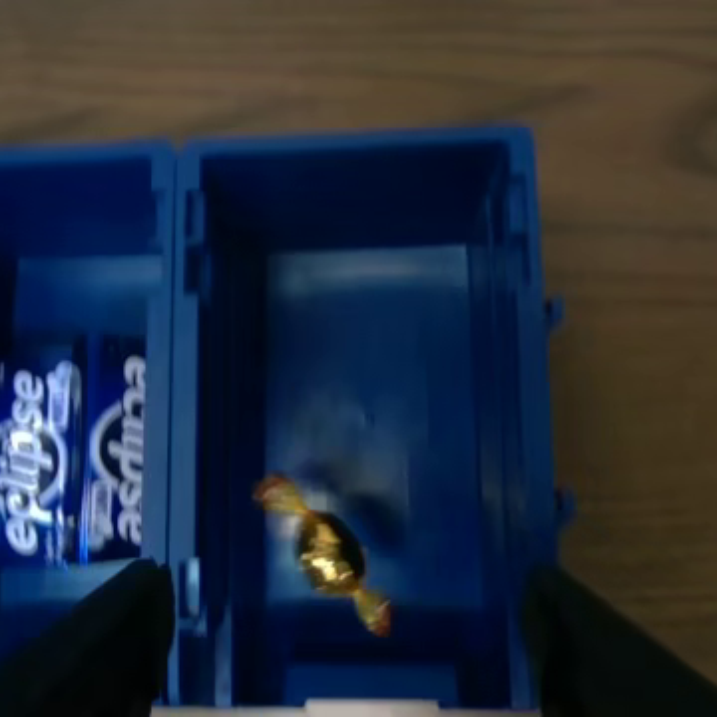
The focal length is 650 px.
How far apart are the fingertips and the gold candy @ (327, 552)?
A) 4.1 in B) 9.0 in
A
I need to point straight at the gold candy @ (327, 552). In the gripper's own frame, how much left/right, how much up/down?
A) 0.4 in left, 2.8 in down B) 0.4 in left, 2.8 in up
A
